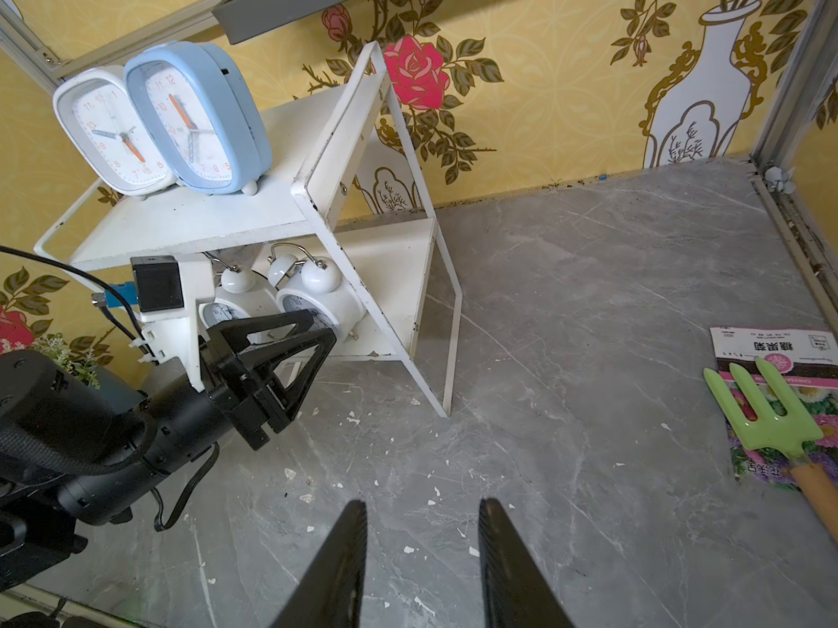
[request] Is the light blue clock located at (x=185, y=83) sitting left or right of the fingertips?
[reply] Left, no doubt.
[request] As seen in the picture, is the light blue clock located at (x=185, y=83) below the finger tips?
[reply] No.
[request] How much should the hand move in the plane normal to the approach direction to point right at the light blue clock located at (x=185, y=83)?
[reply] The gripper should go 16.3 cm to the left and 11.3 cm up.
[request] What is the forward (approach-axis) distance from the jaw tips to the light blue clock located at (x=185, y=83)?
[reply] Something like 22.4 cm.
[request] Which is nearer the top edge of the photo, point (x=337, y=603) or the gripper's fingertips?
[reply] The gripper's fingertips are closer to the top edge than point (x=337, y=603).
